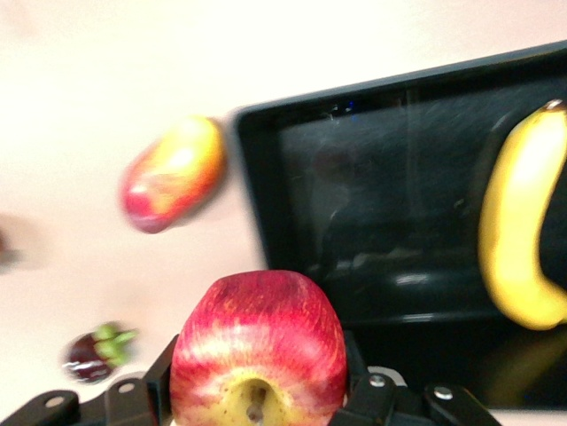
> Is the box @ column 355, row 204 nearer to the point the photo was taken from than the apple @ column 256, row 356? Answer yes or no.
no
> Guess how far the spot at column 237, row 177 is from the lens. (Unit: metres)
About 0.323 metres.
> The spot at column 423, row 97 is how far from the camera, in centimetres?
That's 26.9 centimetres.
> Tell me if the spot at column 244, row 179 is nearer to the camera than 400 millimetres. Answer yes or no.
yes
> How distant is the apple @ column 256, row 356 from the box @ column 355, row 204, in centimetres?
Roughly 21.7 centimetres in a straight line.
